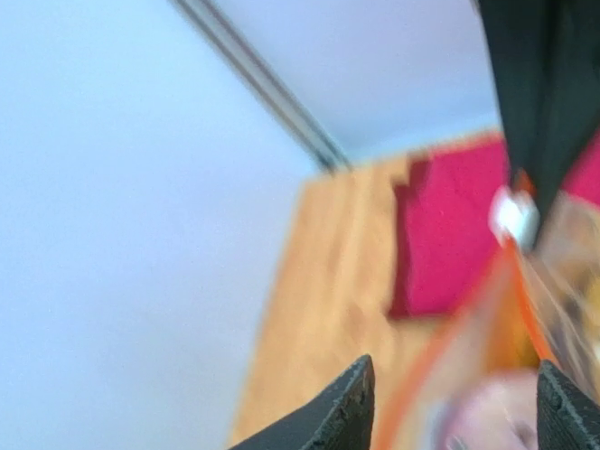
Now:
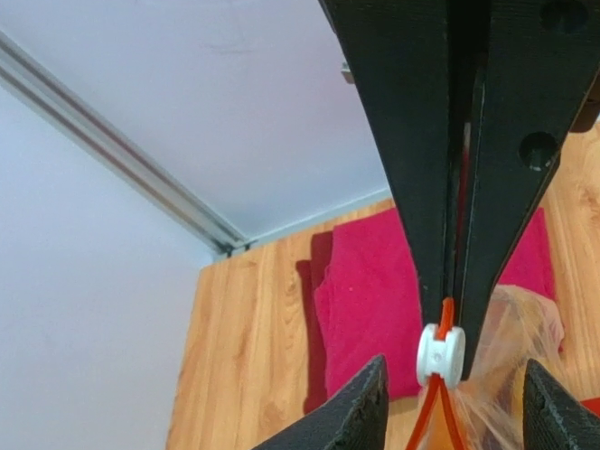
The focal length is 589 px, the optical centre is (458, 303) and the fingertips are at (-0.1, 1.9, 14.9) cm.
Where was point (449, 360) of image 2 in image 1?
[522, 228]
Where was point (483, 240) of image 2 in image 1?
[560, 139]
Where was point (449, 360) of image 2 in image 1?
[522, 228]
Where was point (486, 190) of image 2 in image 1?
[565, 92]
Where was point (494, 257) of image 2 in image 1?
[567, 154]
